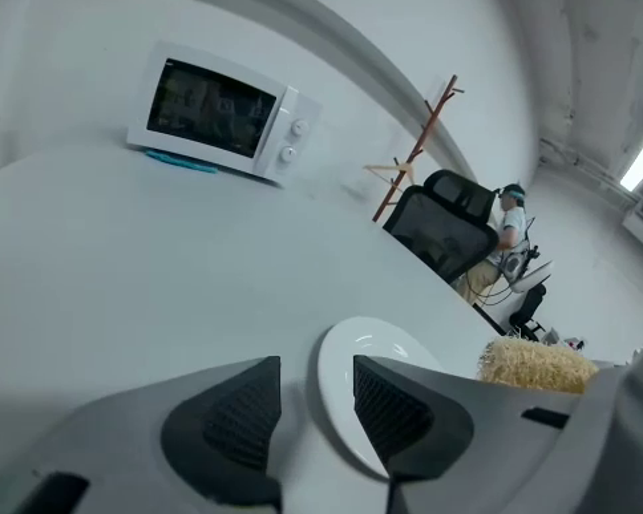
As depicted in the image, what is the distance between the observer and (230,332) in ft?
0.45

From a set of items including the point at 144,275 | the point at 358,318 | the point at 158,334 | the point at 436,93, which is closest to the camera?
the point at 158,334

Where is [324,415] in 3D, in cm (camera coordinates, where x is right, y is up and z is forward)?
(0.2, -10.6, 11.3)

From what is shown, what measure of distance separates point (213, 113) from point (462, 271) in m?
0.99

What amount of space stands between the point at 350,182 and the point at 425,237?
1.986 feet

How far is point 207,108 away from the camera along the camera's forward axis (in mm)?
358

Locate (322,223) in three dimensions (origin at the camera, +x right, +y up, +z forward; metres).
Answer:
(0.002, 0.075, 0.447)

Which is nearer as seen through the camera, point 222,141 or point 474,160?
point 222,141

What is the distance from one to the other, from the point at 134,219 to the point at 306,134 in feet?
1.46

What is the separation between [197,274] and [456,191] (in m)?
1.05

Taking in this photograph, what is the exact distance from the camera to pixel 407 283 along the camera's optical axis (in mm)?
382

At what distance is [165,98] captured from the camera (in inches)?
11.87

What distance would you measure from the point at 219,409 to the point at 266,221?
30.5 centimetres

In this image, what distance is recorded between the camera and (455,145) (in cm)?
125.8

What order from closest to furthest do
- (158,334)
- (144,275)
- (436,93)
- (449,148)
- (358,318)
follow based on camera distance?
1. (158,334)
2. (144,275)
3. (358,318)
4. (436,93)
5. (449,148)

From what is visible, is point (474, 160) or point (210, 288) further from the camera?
point (474, 160)

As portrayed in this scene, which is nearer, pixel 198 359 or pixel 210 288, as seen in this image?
pixel 198 359

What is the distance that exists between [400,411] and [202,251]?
0.21 meters

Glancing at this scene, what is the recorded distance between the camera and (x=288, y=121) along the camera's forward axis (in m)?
0.44

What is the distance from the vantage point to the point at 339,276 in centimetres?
28.0

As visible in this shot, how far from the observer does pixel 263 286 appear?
19.6 cm

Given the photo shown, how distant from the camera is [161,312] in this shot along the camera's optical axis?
0.12 m

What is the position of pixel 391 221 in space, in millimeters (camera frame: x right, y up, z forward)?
(366, 190, 1018)
